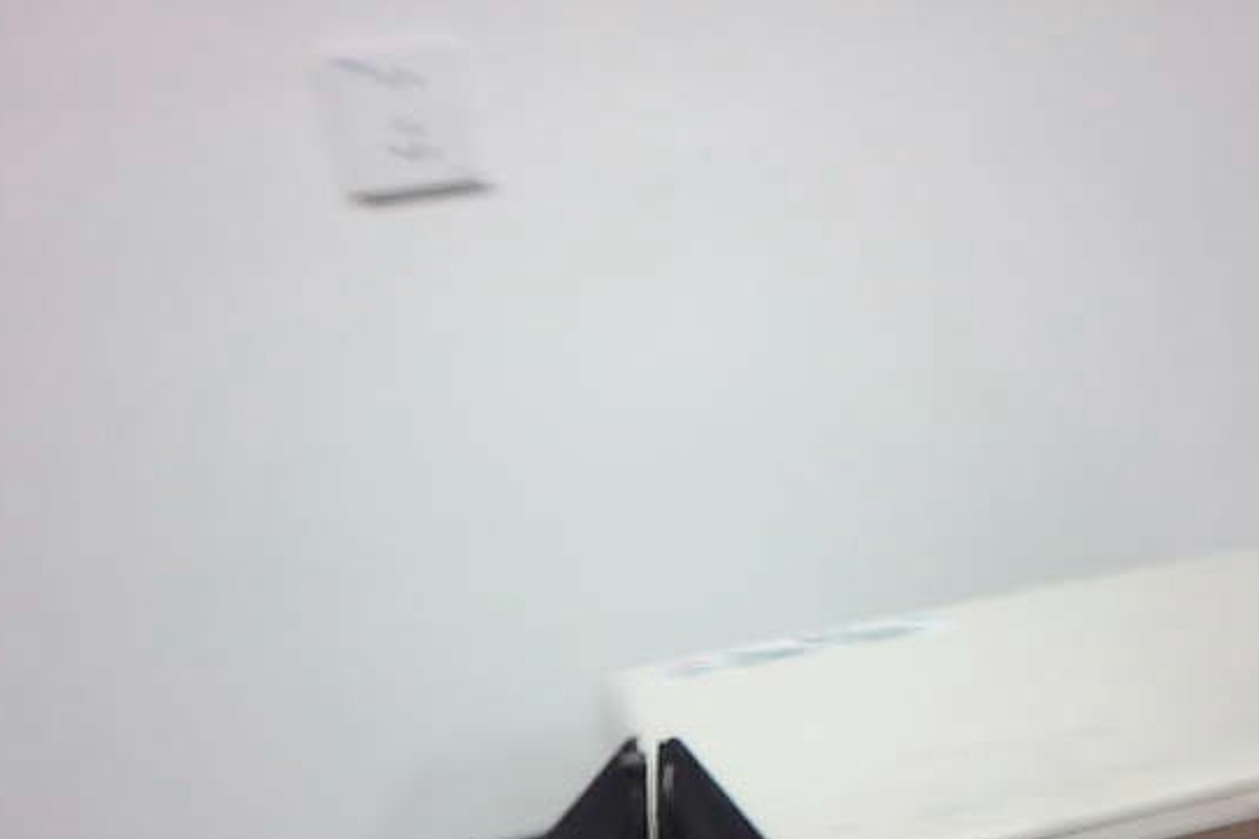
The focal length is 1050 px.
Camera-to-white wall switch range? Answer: Maybe 25.4 inches.
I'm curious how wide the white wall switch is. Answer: Just about 3.3 inches.
